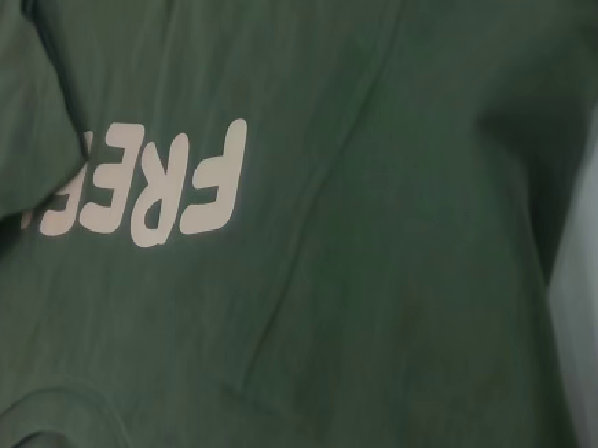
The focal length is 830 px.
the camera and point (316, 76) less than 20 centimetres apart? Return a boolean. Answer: false
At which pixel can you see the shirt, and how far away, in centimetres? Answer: (370, 346), 25.6 centimetres
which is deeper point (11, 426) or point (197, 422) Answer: point (11, 426)
